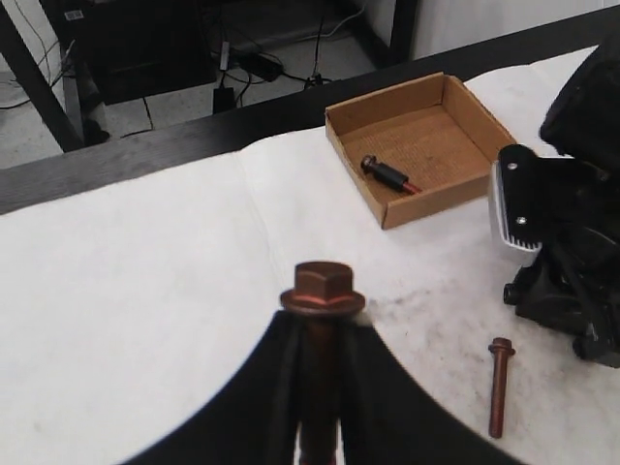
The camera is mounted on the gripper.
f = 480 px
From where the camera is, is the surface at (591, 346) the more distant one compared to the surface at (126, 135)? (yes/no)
no
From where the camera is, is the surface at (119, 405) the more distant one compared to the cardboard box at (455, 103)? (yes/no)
no
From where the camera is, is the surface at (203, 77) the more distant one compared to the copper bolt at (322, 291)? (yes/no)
yes
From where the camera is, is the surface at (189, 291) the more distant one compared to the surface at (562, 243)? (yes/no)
yes
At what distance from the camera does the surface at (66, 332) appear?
~42.2 cm
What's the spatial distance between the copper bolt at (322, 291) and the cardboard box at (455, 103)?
~50.5 cm
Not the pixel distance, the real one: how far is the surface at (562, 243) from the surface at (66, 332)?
~40.1 cm
